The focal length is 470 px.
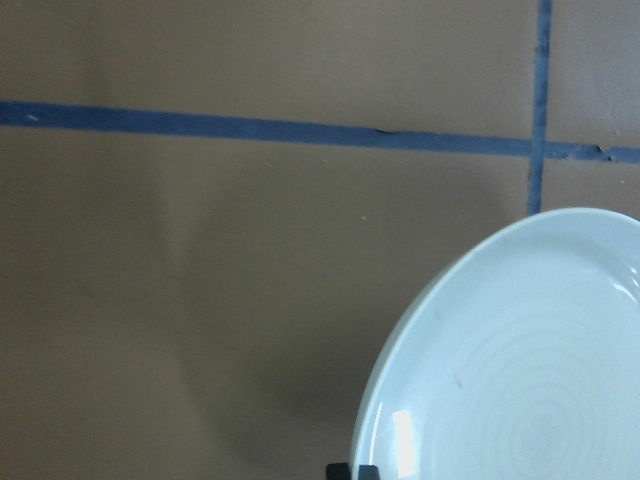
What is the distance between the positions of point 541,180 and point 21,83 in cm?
25.9

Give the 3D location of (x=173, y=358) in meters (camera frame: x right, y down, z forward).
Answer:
(-0.065, 0.051, 0.206)

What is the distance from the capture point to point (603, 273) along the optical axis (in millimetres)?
209

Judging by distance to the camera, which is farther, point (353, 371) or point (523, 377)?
point (353, 371)

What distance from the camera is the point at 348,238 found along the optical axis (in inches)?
9.04

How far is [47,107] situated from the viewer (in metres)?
0.182

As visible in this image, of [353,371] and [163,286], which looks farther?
[353,371]

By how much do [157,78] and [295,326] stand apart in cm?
12.6

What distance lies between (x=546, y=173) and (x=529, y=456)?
0.153 metres

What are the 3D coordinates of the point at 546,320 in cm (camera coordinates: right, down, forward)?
(9.8, 3.4, 20.1)

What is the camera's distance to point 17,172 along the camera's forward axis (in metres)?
0.181

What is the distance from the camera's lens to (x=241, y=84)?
207 millimetres

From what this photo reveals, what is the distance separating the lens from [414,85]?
9.24 inches

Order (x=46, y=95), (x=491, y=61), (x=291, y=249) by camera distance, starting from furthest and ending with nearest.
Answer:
(x=491, y=61), (x=291, y=249), (x=46, y=95)

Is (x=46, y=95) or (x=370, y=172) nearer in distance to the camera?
(x=46, y=95)

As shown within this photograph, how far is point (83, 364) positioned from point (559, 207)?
10.31 inches

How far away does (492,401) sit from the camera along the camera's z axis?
0.194 meters

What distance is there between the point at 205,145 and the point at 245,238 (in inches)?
1.76

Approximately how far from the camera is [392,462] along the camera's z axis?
180 mm

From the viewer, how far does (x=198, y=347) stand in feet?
0.688

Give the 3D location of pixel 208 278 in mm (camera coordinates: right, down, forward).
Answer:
(-50, 16, 209)

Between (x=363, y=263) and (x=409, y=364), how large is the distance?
6.7cm

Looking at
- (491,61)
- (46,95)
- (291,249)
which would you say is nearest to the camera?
(46,95)
